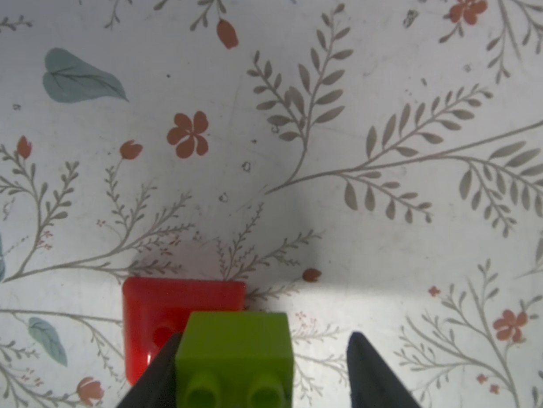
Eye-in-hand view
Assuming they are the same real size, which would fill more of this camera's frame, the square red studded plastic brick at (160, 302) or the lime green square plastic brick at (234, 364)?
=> the lime green square plastic brick
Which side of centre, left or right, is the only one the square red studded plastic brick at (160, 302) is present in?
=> left
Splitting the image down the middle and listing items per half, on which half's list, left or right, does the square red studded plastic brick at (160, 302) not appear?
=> right
